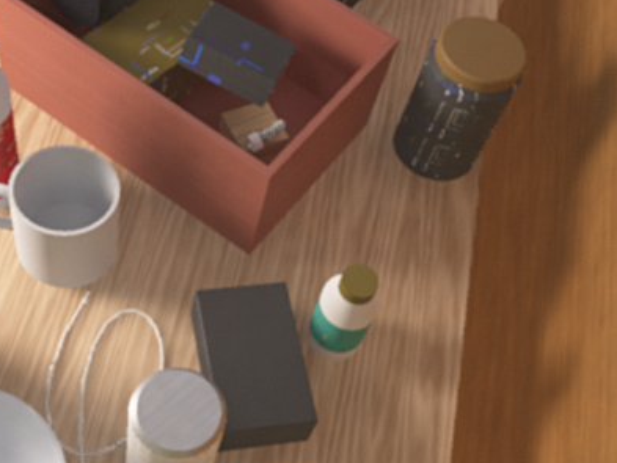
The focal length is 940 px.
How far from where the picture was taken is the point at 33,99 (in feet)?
2.901

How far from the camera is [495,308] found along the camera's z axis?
1078 mm

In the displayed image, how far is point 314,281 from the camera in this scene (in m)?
0.843

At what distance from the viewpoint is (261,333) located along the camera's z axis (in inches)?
29.67

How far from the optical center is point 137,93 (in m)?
0.776

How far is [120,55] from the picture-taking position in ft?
2.733

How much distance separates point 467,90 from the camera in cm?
82.5
